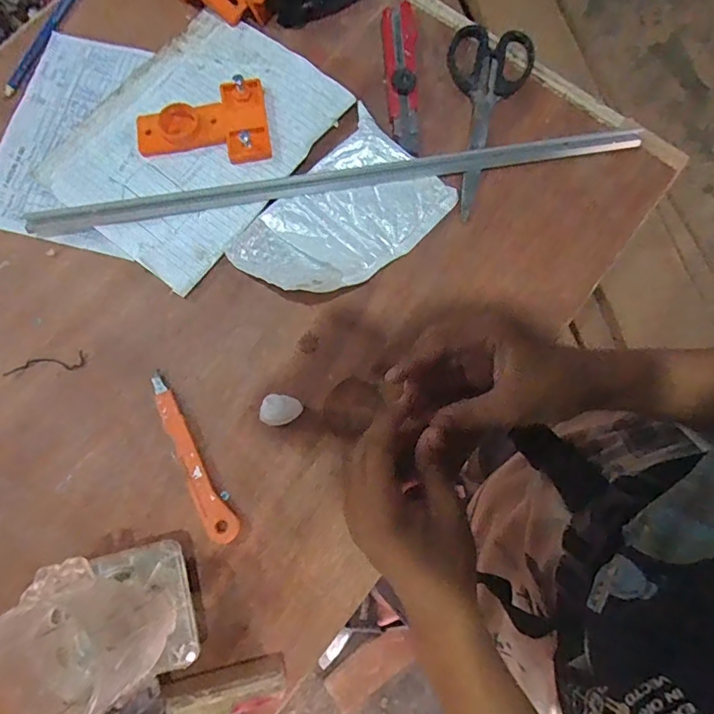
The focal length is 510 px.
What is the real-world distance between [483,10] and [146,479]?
172.8 cm

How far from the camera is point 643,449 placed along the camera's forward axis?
41.4 cm

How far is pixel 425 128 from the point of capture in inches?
18.59

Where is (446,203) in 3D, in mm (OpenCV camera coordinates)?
(79, -136, 448)

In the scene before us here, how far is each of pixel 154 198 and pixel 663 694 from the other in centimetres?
48.6

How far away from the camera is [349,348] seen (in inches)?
16.66

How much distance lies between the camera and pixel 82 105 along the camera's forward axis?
1.568 feet

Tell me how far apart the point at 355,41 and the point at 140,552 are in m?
0.490

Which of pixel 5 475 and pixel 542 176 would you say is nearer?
pixel 5 475

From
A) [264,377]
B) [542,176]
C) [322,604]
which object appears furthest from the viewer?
[542,176]

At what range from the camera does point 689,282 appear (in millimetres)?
1338

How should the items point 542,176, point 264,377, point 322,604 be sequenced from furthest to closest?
point 542,176 → point 264,377 → point 322,604

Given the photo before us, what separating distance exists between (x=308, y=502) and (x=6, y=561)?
0.756ft

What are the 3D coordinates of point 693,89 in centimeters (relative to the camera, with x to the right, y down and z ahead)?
(104.0, -82.7, 156.3)

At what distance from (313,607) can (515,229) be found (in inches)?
13.95

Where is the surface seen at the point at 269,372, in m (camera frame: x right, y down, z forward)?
(-0.072, 0.013, 0.418)

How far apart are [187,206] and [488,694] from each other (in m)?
0.430

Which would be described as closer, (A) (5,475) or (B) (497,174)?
(A) (5,475)

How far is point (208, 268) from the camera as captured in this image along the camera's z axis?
43.5cm

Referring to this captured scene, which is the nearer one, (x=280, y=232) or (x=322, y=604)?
(x=322, y=604)

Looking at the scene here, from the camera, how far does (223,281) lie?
1.429ft

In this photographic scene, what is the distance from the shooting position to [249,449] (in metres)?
0.401

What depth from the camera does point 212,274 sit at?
17.20 inches
